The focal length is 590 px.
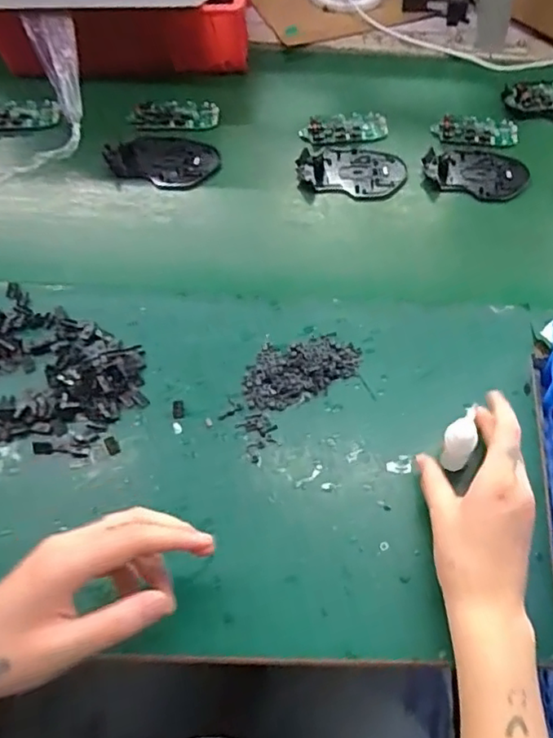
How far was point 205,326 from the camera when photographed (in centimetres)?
54.7

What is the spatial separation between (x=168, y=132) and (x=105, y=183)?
0.096 metres

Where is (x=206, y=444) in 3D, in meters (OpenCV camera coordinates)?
(-0.049, 0.060, 0.496)

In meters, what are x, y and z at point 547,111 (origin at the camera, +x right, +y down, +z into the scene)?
(0.328, -0.311, 0.656)

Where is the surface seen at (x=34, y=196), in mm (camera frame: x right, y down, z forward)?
(-236, -178, 668)

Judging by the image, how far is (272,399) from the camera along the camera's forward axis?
1.650ft

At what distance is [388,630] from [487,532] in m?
0.103

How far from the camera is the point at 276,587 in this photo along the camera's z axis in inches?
17.04

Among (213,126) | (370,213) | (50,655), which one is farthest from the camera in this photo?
(213,126)

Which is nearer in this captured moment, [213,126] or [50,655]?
[50,655]

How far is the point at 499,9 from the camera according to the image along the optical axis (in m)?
0.696

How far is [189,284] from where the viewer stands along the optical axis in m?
0.580

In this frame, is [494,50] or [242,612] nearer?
[242,612]

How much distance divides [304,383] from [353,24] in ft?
1.781

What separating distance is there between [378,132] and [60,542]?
532mm

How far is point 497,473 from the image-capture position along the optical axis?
368 millimetres

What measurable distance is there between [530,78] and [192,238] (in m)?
0.489

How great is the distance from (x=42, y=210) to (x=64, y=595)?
1.420 ft

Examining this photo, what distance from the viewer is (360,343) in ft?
1.727

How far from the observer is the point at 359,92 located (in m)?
0.695

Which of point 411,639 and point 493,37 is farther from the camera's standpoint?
point 493,37

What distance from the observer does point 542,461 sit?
0.457m

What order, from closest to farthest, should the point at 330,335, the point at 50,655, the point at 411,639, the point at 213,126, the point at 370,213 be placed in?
the point at 50,655 < the point at 411,639 < the point at 330,335 < the point at 370,213 < the point at 213,126
